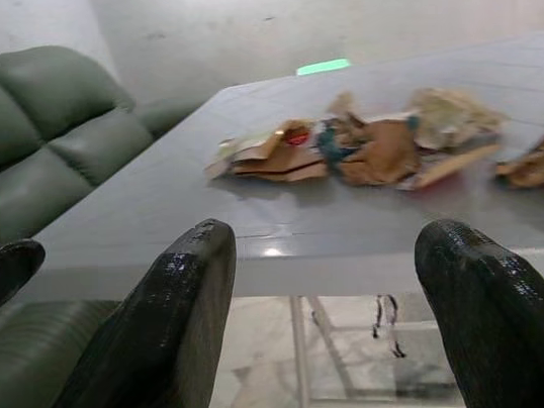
distance the spot at 302,365 and the spot at 491,175
Measure in centimeters. Answer in JSON. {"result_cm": 62.7}
What is the direct line distance between the spot at 120,209 and the spot at 308,251 (centimeters)? Answer in JSON. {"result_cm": 27.4}
Depth check: which is nearer the camera, the spot at 120,209 or the spot at 308,251? Answer in JSON. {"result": "spot at 308,251"}
What's the camera's distance to the spot at 119,315 (centimeters)? Answer in JSON. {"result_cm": 6.4}
I'm wondering how far the spot at 478,119 is from the spot at 119,315. Measure in centimeters. Answer in JSON. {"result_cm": 44.4}
Find the distance between the spot at 491,175 and the camera. Measure in centimeters. Answer in JSON. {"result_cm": 35.9}
Depth-wise, how much farther is the spot at 331,403 than the spot at 478,119 (centimeters)? Answer in JSON. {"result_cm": 49.4}
please estimate depth for the spot at 302,365
Measure in centimeters. Answer in JSON. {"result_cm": 85.2}
